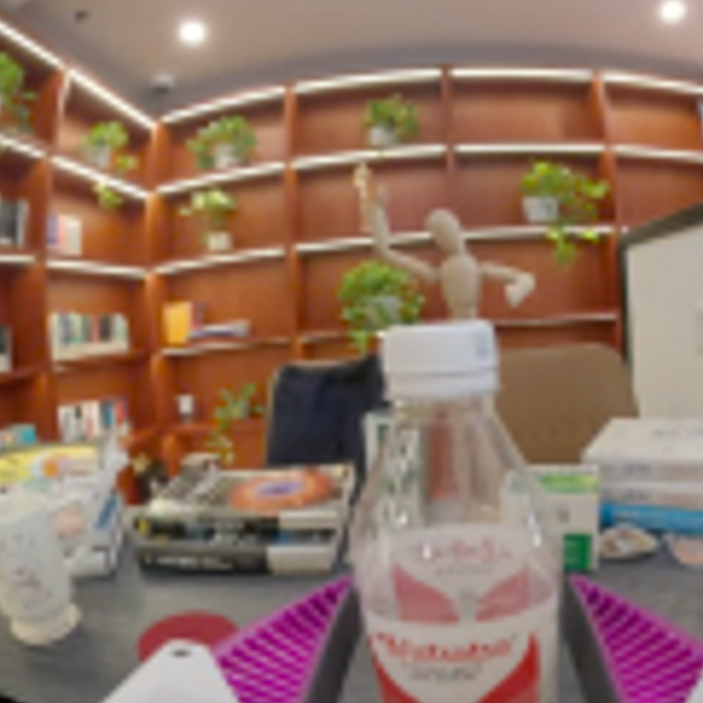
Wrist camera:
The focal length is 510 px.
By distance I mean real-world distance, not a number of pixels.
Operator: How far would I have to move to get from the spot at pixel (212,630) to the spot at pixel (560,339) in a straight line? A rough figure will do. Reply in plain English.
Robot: The straight-line distance between the spot at pixel (212,630) and the spot at pixel (560,339) is 2.3 metres.
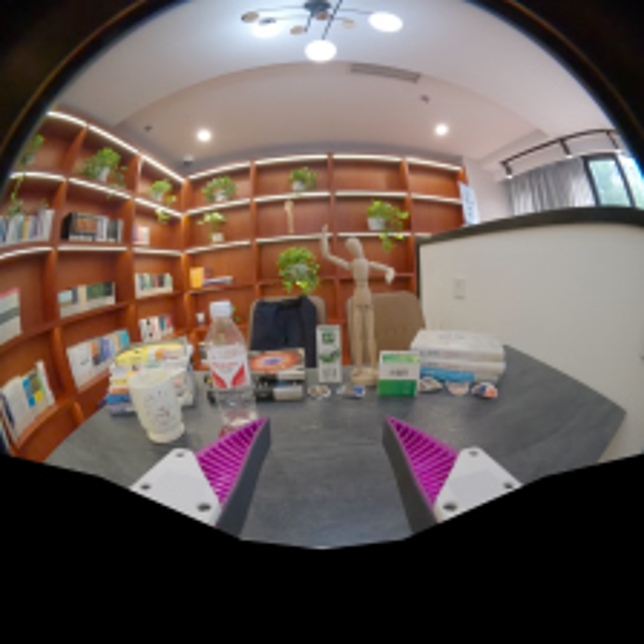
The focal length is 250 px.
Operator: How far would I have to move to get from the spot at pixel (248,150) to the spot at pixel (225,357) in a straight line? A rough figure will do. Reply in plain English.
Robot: The straight-line distance between the spot at pixel (248,150) and the spot at pixel (225,357) is 2.6 metres.
